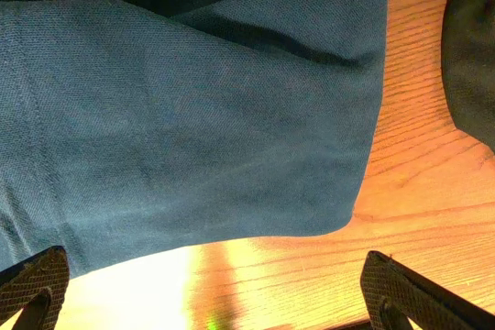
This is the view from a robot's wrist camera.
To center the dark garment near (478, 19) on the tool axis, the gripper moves 16.9 cm to the right and 7.7 cm up.
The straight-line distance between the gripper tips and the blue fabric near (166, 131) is 9.9 cm.
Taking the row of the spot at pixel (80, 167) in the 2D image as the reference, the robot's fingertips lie below it.
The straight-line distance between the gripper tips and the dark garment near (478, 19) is 23.3 cm.
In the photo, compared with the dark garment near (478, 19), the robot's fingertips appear lower.
